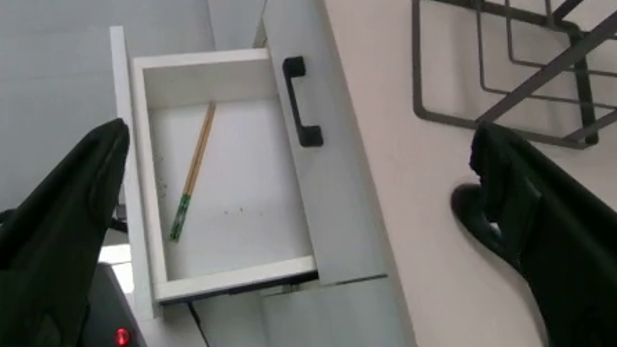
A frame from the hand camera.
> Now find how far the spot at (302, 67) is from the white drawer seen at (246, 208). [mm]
Just about 304 mm.
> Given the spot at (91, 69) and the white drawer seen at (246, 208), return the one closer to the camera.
The white drawer seen at (246, 208) is the nearer one.
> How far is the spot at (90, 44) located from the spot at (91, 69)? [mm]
About 71 mm apart.
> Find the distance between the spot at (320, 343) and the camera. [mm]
579 mm from the camera.
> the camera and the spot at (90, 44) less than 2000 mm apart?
yep
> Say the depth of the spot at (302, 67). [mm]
Maybe 483 mm.
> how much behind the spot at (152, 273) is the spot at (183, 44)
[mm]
614 mm, approximately.
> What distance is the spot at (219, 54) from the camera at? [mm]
Depth: 635 mm.
